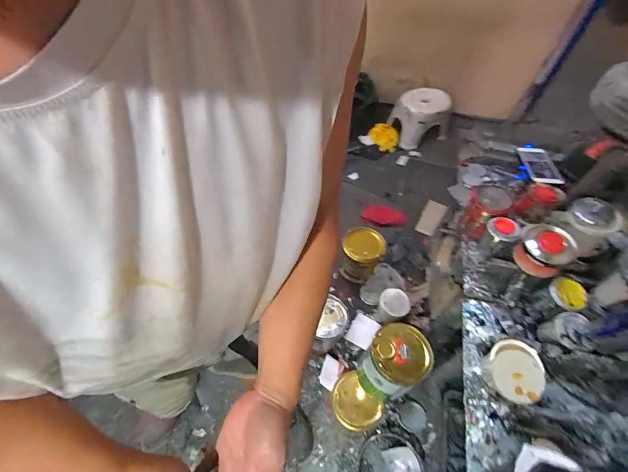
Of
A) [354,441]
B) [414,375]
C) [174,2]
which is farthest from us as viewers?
[354,441]

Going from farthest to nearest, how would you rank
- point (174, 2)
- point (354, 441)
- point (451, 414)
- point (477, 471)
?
point (354, 441) → point (451, 414) → point (477, 471) → point (174, 2)

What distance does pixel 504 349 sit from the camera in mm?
666

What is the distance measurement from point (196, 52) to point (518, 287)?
0.887 meters

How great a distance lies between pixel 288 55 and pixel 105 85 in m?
0.095

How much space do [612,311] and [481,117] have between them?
195.6 centimetres

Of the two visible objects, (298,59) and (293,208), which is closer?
(298,59)

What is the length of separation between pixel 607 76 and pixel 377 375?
870 mm

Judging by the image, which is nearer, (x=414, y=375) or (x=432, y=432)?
(x=414, y=375)

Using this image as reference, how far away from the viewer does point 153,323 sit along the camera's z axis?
27.5 centimetres

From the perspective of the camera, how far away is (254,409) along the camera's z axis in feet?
1.285

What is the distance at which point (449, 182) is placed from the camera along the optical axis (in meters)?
1.879

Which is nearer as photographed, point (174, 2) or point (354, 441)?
point (174, 2)

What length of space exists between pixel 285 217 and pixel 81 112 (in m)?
0.166

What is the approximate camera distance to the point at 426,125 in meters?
2.116

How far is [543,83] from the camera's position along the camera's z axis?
198.2 centimetres

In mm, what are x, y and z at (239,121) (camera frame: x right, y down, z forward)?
(-44, -67, 195)

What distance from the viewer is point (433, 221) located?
174.7cm

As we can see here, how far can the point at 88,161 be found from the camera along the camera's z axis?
163mm

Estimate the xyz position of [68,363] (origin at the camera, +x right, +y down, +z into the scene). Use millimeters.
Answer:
(-203, 105, 270)

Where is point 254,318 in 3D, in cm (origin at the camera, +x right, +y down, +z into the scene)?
(-7.2, 9.9, 39.7)

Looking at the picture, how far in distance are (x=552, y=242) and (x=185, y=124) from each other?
839 millimetres

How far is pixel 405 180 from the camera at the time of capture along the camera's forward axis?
2.018 metres
